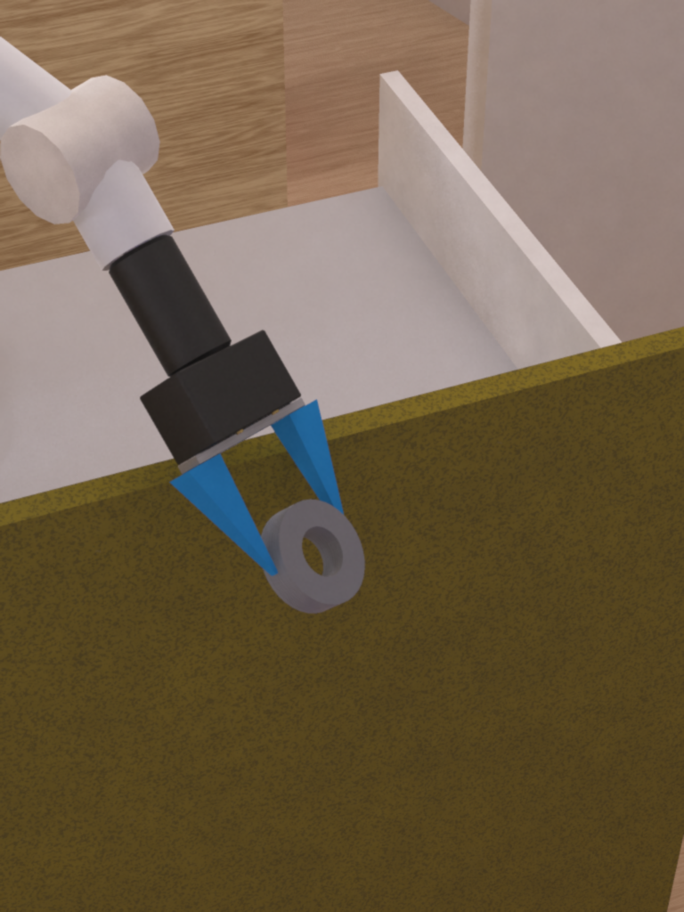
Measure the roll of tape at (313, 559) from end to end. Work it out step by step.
True size ≈ 6.5 cm
Edges: (287, 508), (336, 605)
Apparent size = √((336 − 287)² + (605 − 508)²) = 109 px
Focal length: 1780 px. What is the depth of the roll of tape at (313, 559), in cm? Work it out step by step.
Distance = focal length × true size ÷ apparent size = 1780 × 6.5 ÷ 109 = 106.1 cm
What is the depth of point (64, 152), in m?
1.028
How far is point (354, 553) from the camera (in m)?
1.092
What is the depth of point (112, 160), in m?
1.052
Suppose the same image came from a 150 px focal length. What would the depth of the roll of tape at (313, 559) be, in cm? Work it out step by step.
Distance = focal length × true size ÷ apparent size = 150 × 6.5 ÷ 109 = 8.9 cm
